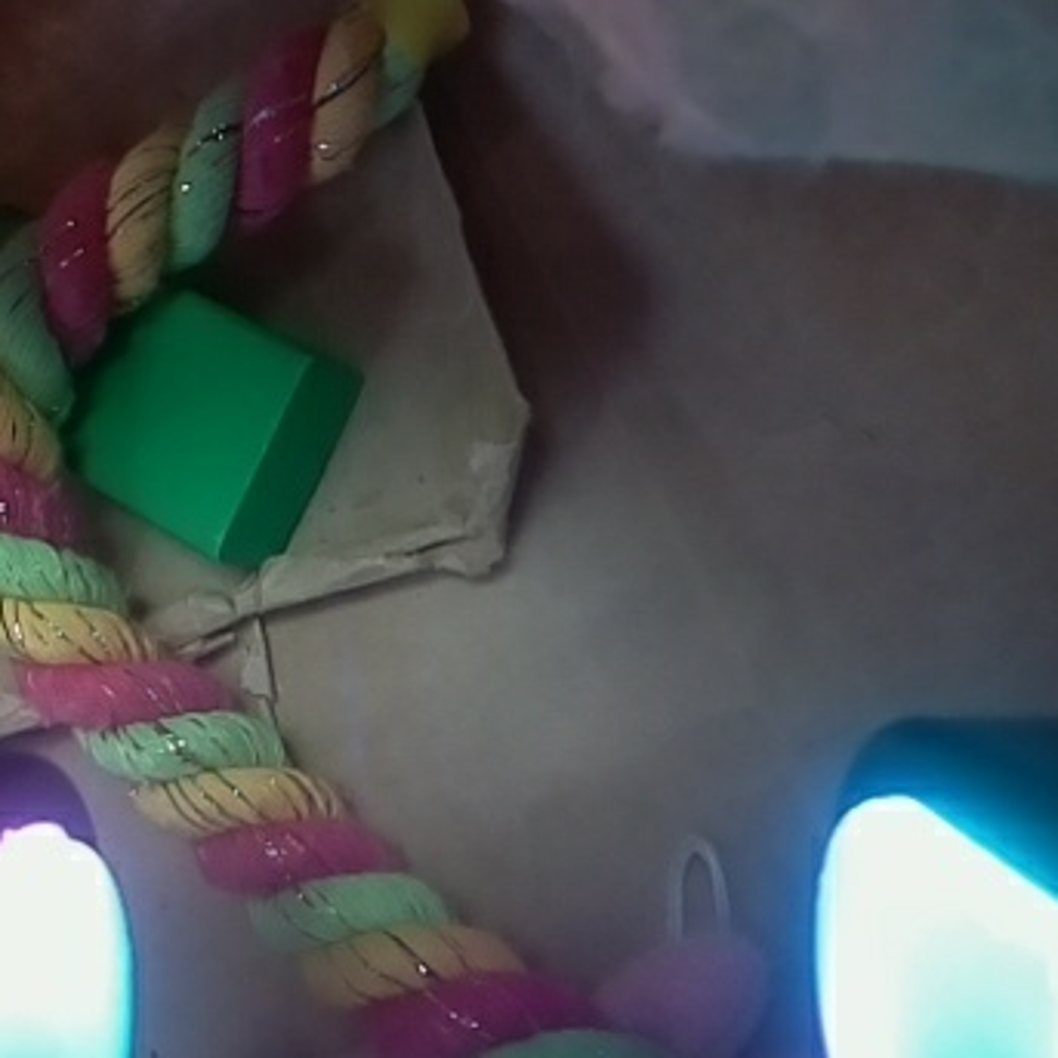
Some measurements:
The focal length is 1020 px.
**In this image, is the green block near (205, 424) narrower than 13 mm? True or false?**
false

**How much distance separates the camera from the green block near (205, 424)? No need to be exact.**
126 mm

